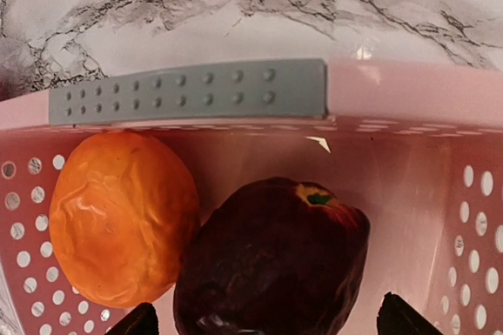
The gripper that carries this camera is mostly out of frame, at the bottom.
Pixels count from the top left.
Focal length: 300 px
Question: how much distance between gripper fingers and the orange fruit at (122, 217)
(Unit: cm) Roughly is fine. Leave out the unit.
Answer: 6

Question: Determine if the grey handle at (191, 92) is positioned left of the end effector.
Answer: Yes.

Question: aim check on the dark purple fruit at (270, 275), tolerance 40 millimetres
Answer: Yes.

